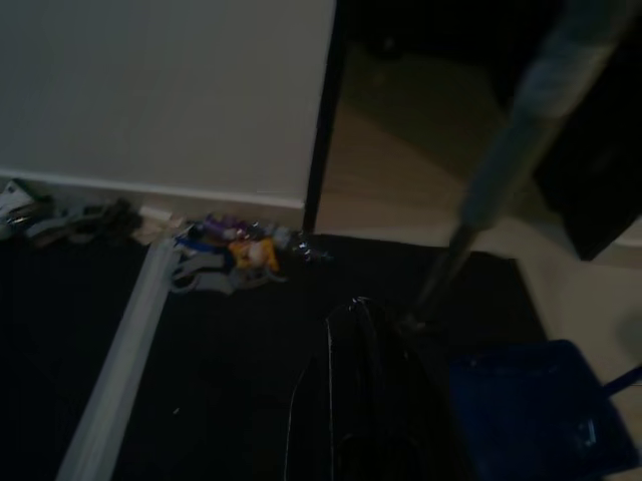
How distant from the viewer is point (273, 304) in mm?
568

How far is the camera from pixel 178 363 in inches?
19.26

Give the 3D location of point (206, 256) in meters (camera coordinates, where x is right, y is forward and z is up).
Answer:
(-0.165, 0.581, -0.034)

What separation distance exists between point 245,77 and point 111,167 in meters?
0.24

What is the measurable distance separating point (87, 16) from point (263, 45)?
18.5 cm

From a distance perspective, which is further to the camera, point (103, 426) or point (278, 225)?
point (278, 225)

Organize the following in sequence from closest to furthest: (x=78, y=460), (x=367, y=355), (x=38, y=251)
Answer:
(x=367, y=355) < (x=78, y=460) < (x=38, y=251)

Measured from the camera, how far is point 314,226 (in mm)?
675

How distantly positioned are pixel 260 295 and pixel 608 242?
0.66m

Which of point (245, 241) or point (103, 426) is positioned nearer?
point (103, 426)

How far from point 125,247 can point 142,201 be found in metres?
0.07

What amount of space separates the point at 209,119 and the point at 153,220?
0.611 ft

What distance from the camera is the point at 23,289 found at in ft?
1.70

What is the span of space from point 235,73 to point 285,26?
8.2cm

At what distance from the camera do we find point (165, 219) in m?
0.62

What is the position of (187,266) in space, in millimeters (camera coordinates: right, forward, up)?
(-186, 564, -47)

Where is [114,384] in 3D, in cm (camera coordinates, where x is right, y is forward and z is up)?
(-23.5, 46.1, -17.3)

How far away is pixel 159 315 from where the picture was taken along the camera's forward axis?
52.7cm

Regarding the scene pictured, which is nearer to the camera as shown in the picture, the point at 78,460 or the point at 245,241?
the point at 78,460

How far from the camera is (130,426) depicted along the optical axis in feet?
1.43

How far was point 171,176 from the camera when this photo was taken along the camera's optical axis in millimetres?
591

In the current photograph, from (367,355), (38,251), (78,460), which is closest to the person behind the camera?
(367,355)

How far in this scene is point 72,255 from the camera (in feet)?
1.86
